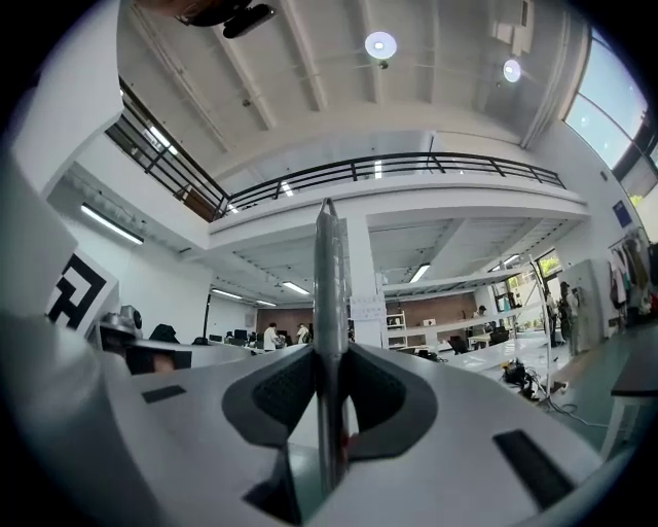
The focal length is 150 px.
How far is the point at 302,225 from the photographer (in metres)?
1.739

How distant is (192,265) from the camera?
276.4cm

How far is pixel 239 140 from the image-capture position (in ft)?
11.211

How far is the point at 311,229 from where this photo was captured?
1.802 metres

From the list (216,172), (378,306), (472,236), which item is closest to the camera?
(378,306)

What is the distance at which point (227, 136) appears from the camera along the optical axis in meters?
3.189

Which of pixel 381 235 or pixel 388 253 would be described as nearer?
pixel 381 235

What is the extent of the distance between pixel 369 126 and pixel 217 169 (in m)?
4.035

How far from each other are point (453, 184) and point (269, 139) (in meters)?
4.124

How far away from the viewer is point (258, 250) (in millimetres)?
2680

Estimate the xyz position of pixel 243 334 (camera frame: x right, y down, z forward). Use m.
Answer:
(-3.076, 2.282, 4.593)

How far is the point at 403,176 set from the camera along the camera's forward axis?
1562 mm

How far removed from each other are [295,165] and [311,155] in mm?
616

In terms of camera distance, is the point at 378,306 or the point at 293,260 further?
the point at 293,260

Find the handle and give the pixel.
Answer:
[327,278]

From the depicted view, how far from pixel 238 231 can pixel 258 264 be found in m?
1.360

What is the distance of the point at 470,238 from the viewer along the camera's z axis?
2425mm

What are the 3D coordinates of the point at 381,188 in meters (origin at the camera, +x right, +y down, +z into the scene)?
(0.535, -0.866, 1.577)
